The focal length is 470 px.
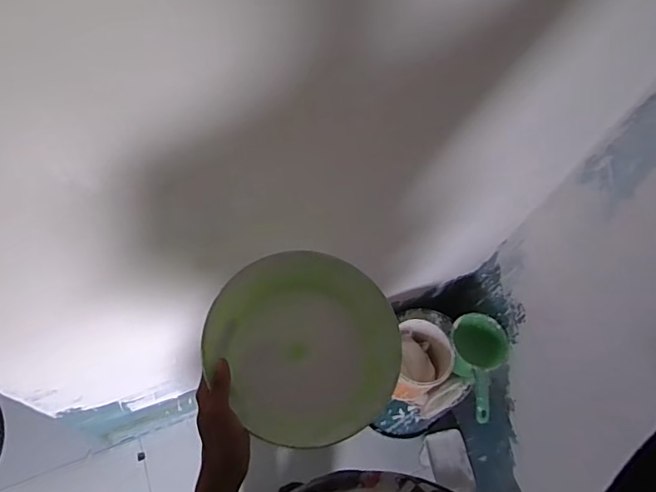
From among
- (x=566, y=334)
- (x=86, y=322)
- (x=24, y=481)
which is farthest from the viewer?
(x=24, y=481)

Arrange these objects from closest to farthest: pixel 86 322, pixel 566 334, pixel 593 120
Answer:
1. pixel 593 120
2. pixel 86 322
3. pixel 566 334

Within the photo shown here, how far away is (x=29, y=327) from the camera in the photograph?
0.82 metres

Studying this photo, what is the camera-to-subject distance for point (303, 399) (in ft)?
1.71

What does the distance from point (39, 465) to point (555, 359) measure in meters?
1.47

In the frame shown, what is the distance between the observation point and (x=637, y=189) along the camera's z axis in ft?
2.59

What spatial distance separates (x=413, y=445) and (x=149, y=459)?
32.22 inches

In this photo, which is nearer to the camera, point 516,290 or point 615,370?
point 615,370

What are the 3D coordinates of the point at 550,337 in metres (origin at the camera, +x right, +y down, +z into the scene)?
(0.502, 0.205, 1.060)

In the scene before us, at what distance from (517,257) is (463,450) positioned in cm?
72.5

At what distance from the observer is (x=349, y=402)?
1.700 ft

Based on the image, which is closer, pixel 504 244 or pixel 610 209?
pixel 610 209

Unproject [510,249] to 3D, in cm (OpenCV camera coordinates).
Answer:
(43.6, 0.9, 112.7)

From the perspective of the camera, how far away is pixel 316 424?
1.646 feet

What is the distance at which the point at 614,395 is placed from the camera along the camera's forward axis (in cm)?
93.5

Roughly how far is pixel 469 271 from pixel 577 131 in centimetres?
51.9

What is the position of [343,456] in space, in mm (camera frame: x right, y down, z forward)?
(49, 657, 1467)

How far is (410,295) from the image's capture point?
52.93 inches

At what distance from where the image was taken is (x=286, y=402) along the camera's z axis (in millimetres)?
515

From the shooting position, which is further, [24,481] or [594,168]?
[24,481]

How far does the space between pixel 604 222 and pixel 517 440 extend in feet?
2.17

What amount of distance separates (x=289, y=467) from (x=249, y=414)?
3.724 feet

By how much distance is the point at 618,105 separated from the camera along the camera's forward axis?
2.513 feet
